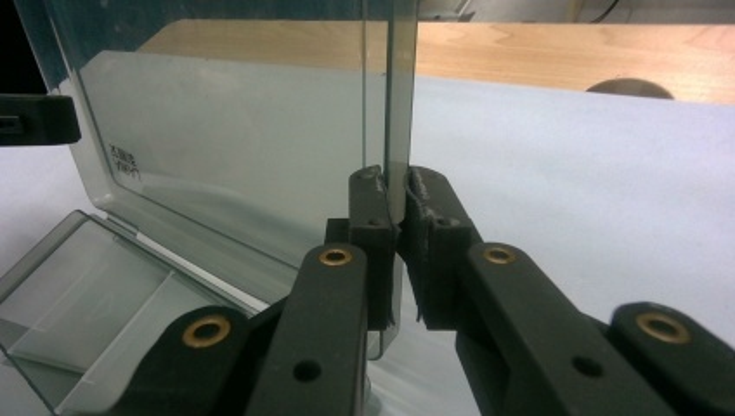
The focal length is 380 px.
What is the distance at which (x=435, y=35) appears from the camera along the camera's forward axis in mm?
326

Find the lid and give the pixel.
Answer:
(123,162)

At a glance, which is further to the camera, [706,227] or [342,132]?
[706,227]

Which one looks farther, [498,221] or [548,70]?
[548,70]

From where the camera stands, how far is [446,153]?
0.712 ft

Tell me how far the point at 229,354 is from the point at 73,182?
33.5 centimetres

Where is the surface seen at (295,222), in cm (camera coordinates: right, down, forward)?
(-3.0, 0.6, 15.8)

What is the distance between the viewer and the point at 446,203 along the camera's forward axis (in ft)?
0.296

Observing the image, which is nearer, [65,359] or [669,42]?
[65,359]

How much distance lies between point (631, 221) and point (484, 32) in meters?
0.211

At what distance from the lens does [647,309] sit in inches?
2.45

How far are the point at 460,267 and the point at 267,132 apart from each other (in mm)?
100

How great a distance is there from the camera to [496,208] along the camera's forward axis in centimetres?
18.7

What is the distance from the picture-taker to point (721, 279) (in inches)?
5.61

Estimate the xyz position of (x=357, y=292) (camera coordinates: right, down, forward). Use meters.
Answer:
(-0.002, 0.014, 0.064)

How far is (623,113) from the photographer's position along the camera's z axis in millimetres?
200

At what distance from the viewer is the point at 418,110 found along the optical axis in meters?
0.244

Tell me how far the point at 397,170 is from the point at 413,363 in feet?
0.300
